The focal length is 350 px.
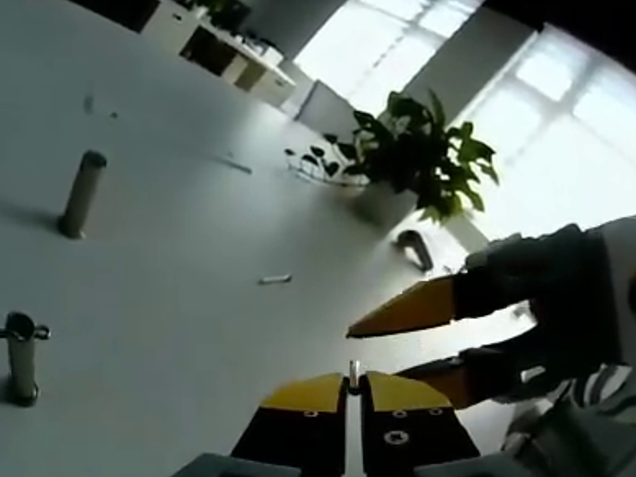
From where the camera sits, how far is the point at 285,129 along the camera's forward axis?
1.033 m

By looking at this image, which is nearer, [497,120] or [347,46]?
[497,120]

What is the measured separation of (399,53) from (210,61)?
200.7 cm

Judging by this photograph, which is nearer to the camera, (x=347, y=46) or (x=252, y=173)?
(x=252, y=173)

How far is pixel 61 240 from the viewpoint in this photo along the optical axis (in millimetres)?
206

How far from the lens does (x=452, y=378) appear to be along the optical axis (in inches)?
5.30

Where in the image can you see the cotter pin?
(357,374)

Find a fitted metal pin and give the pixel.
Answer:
[20,353]

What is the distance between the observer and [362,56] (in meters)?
3.315

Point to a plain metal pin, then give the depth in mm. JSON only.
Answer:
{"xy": [82, 195], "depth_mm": 202}

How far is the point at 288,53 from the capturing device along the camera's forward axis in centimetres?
401.4

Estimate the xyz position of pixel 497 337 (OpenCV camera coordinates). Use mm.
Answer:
(497, 284, 849)

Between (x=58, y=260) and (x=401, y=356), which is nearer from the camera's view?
(x=58, y=260)

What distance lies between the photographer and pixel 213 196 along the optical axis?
421mm

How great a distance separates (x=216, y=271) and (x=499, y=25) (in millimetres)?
3189

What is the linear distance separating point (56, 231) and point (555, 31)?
330.5cm

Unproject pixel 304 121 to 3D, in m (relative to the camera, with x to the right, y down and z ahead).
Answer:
(-0.070, -0.574, 1.636)

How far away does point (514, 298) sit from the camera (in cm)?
14.2

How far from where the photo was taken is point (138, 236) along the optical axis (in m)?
0.275

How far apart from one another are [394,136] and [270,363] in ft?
2.385
